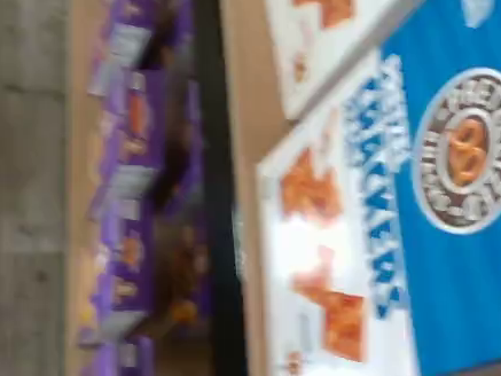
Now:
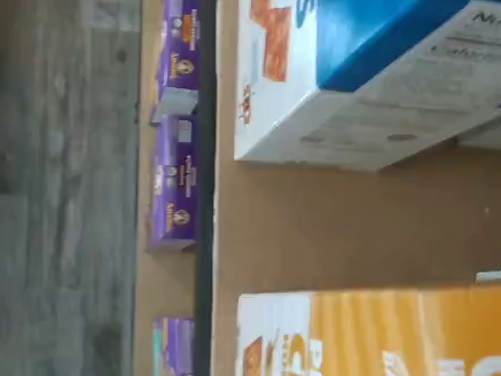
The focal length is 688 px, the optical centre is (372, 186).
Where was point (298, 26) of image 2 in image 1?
[380, 318]
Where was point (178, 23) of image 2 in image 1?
[120, 247]
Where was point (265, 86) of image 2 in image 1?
[328, 359]
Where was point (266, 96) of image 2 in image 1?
[330, 368]
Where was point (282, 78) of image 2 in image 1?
[358, 358]
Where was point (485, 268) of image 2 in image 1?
out of view
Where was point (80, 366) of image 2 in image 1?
out of view
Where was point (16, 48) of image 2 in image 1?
out of view
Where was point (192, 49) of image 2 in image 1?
[134, 271]
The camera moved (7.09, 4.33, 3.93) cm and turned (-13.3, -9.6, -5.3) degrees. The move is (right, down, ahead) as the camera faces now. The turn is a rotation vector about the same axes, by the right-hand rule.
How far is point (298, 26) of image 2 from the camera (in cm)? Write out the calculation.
Match in image 1: (380, 318)
Lens distortion: small
With the camera's turn undone = (380, 318) rotated by (13.3, 9.6, 5.3) degrees = (491, 163)
Parallax in x = 491 - 298 = 193 px
Pixels from centre = 491 - 372 = 119 px
Depth = (focal length * move right - pixels from centre * move ahead) / parallax = (688 * 7.09 - 119 * 3.93) / 193 = (4877.92 - 467.67) / 193 = 4410.25 / 193 = 22.9 cm
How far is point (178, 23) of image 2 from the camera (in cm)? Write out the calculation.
Match in image 1: (120, 247)
Lens distortion: small
With the camera's turn undone = (120, 247) rotated by (13.3, 9.6, 5.3) degrees = (246, 70)
Parallax in x = 246 - 178 = 68 px
Pixels from centre = 246 - 372 = -126 px
Depth = (focal length * move right - pixels from centre * move ahead) / parallax = (688 * 7.09 - (-126) * 3.93) / 68 = (4877.92 - (-495.18)) / 68 = 5373.1 / 68 = 79.0 cm
